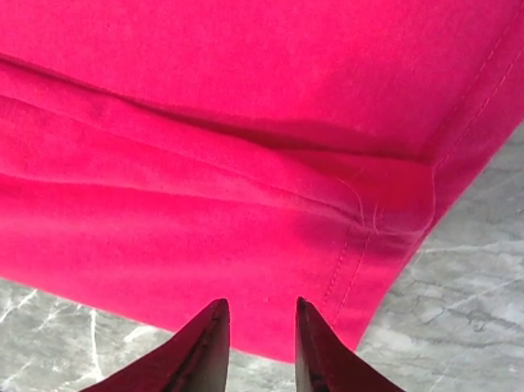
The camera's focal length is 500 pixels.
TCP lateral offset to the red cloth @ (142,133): 3.7 cm to the left
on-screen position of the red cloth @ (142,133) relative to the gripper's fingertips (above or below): above
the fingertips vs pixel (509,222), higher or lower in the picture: lower
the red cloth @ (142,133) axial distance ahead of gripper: 4.5 cm
